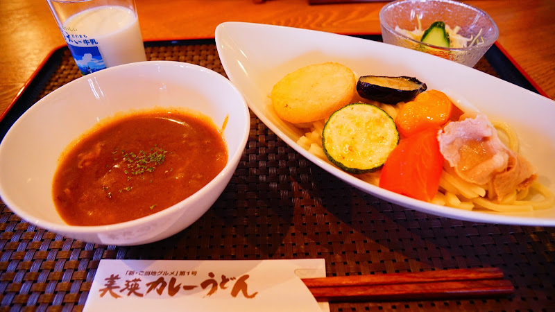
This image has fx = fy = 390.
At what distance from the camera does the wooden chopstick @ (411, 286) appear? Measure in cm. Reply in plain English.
The z-distance from the camera to the wooden chopstick @ (411, 286) is 23.3 cm.
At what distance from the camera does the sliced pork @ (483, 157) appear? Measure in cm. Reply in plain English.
The z-distance from the camera to the sliced pork @ (483, 157) is 26.6 cm.
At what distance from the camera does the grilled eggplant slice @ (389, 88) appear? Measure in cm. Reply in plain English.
The z-distance from the camera to the grilled eggplant slice @ (389, 88) is 29.4 cm.
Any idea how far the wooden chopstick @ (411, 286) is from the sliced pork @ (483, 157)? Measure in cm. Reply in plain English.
The actual distance between the wooden chopstick @ (411, 286) and the sliced pork @ (483, 157) is close to 10.4 cm.
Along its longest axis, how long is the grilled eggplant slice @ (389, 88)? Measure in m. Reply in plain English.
The maximum extent of the grilled eggplant slice @ (389, 88) is roughly 0.055 m.
